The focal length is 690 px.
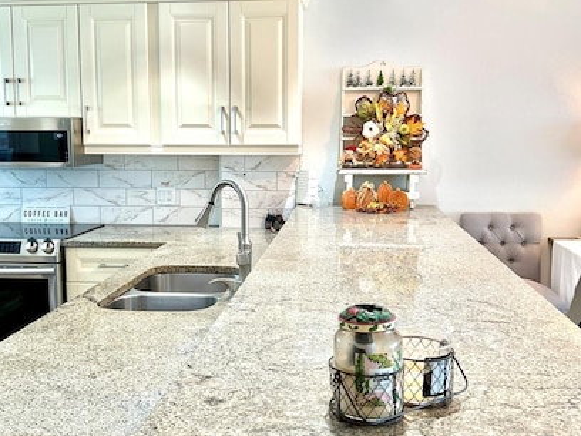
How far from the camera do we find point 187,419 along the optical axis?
97 cm

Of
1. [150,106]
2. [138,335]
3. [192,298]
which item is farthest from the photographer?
[150,106]

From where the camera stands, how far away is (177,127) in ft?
11.9

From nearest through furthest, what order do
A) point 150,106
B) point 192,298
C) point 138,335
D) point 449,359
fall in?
1. point 449,359
2. point 138,335
3. point 192,298
4. point 150,106

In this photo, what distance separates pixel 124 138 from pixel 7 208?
1.01m

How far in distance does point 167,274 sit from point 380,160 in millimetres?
1386

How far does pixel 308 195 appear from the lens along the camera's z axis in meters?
3.80

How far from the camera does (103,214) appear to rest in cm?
407

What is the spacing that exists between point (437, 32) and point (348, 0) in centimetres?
52

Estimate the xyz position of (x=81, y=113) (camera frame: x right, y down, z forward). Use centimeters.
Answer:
(-112, -56, 365)

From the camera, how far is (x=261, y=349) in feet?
4.24

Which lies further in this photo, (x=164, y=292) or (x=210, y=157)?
(x=210, y=157)

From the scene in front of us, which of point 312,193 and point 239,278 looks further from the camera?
point 312,193

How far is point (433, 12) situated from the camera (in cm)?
383

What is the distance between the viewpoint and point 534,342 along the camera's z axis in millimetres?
1336

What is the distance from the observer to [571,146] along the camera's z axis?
3870 mm

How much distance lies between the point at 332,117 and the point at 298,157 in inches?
11.7

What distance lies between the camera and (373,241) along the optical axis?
2583mm

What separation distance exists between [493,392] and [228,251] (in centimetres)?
217

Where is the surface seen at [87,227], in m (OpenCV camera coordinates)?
(-1.17, 0.05, 3.92)

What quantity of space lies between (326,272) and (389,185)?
5.71 feet

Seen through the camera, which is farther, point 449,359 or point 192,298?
point 192,298

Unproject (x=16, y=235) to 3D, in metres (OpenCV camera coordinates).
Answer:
(-1.45, 0.09, 3.59)
